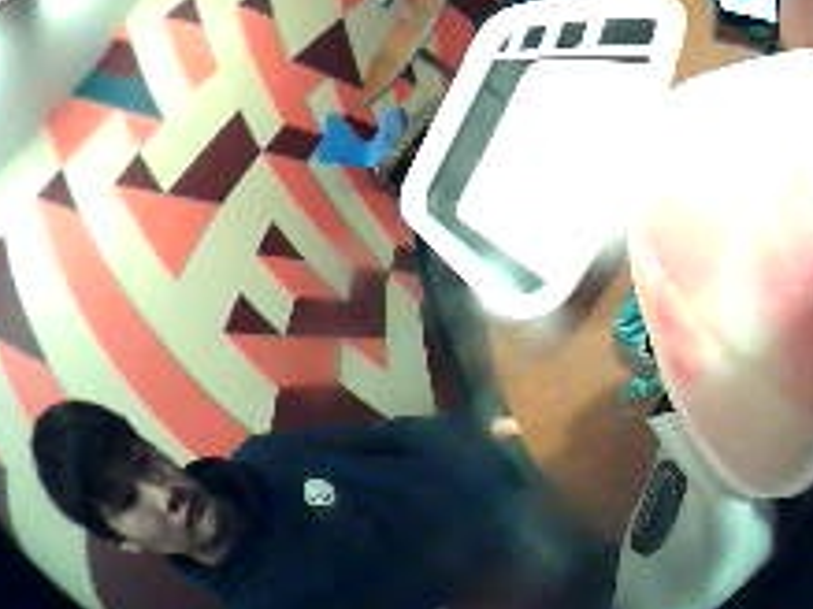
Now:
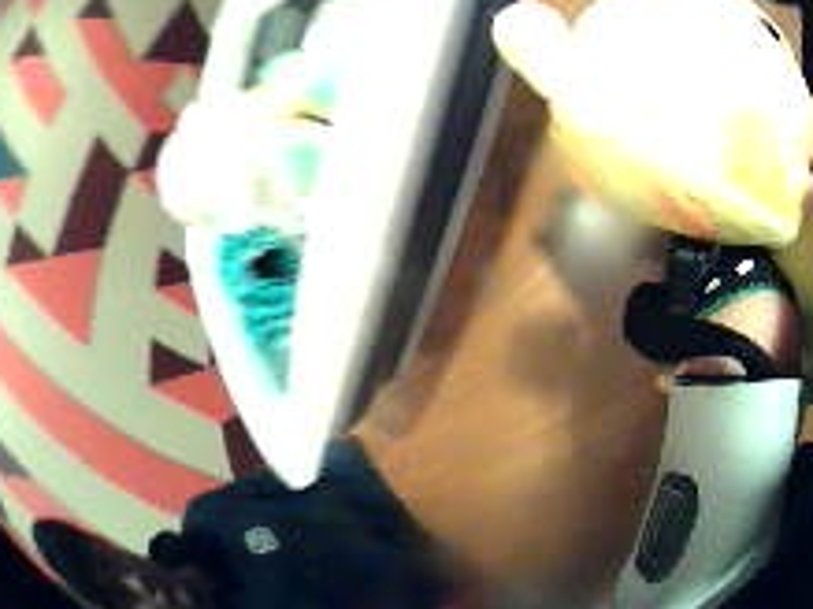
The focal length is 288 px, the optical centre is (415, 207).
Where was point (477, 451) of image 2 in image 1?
[607, 356]
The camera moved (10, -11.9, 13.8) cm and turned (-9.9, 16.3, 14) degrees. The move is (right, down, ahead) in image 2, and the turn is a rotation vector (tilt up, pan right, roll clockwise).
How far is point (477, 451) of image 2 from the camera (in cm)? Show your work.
Same point in image 1: (607, 356)
Lens distortion: too large to triangulate
Estimated depth ~ 17.0 cm
